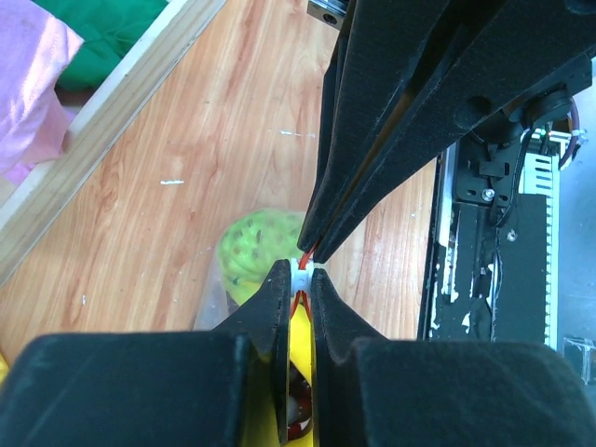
Of the spot at pixel <168, 155> and the spot at pixel <345, 210>, the one with the larger depth is the spot at pixel <168, 155>.
Of the spot at pixel <167, 315> and the spot at pixel <178, 73>, the one with the larger depth is the spot at pixel <178, 73>.
The estimated depth of the spot at pixel <83, 202> from the camera is 16.1 inches.
From the viewpoint of this photo, the spot at pixel <189, 27> is 17.2 inches away.
Straight-line distance, the spot at pixel <167, 315> to the spot at pixel <83, 202>: 6.4 inches.
From the lens, the spot at pixel <482, 259> is about 15.3 inches away.
